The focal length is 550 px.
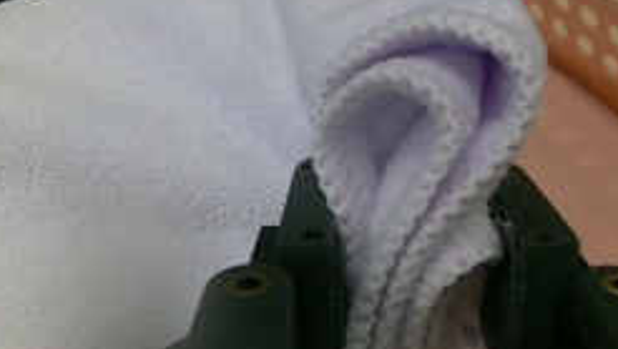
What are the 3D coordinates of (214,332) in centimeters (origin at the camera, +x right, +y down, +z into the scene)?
(-1.0, 1.8, 6.2)

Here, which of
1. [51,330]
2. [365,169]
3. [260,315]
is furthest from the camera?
[51,330]

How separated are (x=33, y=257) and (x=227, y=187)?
4.1cm

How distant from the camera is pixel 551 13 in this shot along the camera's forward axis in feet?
0.74

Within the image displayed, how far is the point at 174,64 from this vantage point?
0.15 m

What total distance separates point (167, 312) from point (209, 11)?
0.08 m

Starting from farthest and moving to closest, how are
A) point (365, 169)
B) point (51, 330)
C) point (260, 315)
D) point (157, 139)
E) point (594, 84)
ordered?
1. point (594, 84)
2. point (157, 139)
3. point (51, 330)
4. point (365, 169)
5. point (260, 315)

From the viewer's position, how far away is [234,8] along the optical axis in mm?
157

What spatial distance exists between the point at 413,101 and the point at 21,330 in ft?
0.27

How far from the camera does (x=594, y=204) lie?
20.2cm

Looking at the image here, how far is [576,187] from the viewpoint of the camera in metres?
0.21

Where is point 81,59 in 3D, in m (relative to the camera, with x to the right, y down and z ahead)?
(-0.058, -0.030, 0.144)

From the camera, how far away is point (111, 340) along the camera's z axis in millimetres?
114

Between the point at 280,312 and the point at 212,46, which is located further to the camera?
the point at 212,46

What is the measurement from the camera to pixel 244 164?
5.10 inches

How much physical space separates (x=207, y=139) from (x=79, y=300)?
4.4 cm

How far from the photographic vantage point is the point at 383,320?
8.2 cm

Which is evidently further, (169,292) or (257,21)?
(257,21)

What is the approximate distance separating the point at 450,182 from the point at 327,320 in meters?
0.03

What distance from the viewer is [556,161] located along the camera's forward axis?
217 millimetres

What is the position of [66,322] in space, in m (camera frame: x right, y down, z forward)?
(-0.047, 0.029, 0.110)

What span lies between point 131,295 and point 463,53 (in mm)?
86

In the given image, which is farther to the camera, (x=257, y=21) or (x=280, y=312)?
(x=257, y=21)
